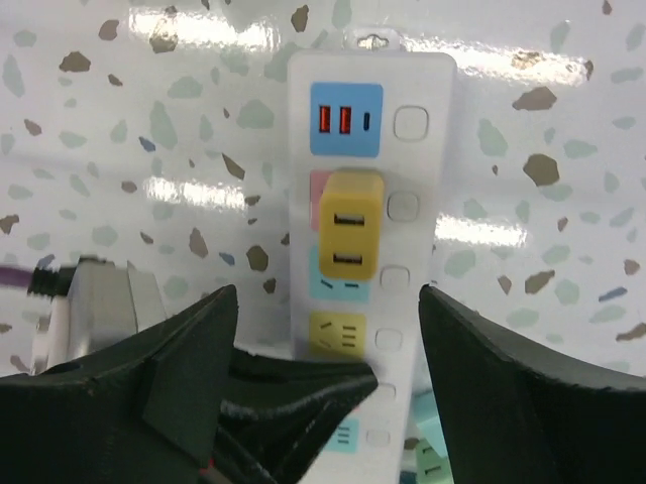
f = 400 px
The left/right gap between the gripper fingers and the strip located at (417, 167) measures 4.4cm to the right.
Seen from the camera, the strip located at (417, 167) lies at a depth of 19.6cm.
